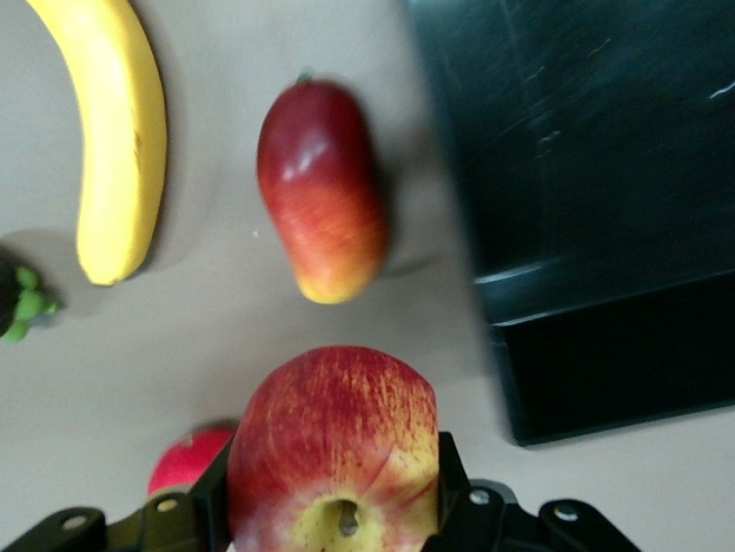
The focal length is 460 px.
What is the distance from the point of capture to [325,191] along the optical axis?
0.218 metres

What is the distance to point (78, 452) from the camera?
0.374 m

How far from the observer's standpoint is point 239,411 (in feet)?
1.144

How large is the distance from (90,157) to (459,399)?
280mm

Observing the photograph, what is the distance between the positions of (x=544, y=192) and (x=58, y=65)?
0.286 metres

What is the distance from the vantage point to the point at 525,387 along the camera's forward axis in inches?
9.97

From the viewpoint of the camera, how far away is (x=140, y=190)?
0.824 feet

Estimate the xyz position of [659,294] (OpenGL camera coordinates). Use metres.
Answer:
(0.186, -0.012, -0.287)

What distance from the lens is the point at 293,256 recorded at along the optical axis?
0.249m

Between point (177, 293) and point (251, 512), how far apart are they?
0.217m

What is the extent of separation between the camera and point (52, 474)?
0.386 meters

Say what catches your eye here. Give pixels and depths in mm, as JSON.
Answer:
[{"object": "apple", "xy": [333, 453], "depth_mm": 120}]

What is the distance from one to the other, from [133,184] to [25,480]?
316 mm

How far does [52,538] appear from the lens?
0.097m

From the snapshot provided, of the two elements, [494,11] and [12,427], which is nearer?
[494,11]

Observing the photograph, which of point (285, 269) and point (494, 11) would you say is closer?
point (494, 11)

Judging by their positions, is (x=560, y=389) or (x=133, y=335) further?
(x=133, y=335)

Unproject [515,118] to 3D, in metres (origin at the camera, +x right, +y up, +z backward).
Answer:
(0.082, 0.087, -0.253)
